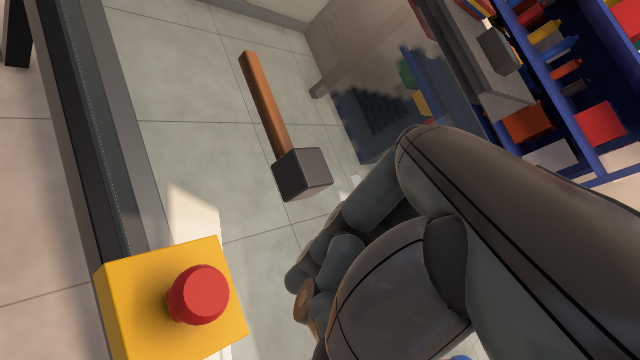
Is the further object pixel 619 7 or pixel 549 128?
pixel 549 128

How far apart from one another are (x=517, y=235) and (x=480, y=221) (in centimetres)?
1.0

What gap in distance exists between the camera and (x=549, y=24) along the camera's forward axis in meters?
2.760

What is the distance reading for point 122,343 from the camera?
0.275 metres

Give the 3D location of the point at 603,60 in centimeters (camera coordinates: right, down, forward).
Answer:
(283.4, -119.5, 336.0)

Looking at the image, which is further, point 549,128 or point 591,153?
point 549,128

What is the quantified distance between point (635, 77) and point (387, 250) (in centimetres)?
355.5

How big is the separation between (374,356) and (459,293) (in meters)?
0.031

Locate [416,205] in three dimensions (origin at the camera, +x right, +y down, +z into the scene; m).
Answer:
(0.033, 0.009, 0.115)

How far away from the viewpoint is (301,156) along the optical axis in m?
0.488

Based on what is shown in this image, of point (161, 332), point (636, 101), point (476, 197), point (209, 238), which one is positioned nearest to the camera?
point (476, 197)

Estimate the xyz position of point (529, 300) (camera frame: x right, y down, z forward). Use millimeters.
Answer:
(38, 22, 60)

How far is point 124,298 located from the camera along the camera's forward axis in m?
0.287

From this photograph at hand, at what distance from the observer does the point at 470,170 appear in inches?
3.65

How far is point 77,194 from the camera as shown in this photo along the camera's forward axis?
357 millimetres

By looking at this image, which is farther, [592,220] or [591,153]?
[591,153]

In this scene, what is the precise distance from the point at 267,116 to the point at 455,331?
490 millimetres

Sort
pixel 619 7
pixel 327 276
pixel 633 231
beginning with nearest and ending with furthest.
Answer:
pixel 633 231 < pixel 327 276 < pixel 619 7

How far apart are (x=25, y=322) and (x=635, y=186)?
15.556 ft

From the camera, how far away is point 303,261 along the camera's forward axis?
7.05 inches

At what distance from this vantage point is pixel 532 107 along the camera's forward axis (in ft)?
9.198

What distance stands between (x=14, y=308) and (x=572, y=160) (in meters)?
3.343

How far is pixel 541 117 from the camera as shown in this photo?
277.0 cm
